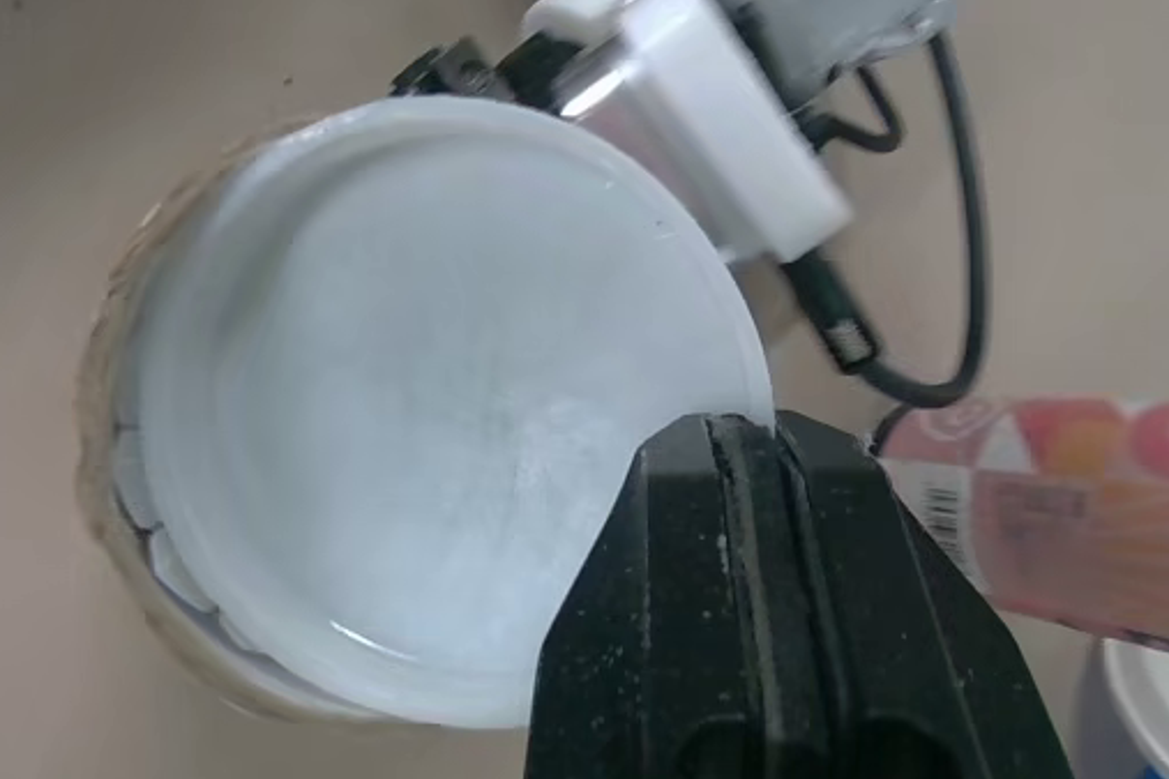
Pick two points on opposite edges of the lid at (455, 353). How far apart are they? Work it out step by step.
Physical span ≈ 6.6 cm
Edges: (236, 623), (619, 154)
Span in the image = √((619 − 236)² + (623 − 154)²) = 606 px
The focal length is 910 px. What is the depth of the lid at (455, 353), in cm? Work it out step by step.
Distance from the camera = focal length × physical span / span in the image = 910 × 6.6 / 606 = 9.9 cm
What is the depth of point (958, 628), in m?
0.064
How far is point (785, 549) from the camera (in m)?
0.070
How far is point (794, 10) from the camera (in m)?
0.176
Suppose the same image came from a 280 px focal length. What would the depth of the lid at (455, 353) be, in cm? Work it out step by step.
Distance from the camera = focal length × physical span / span in the image = 280 × 6.6 / 606 = 3.0 cm
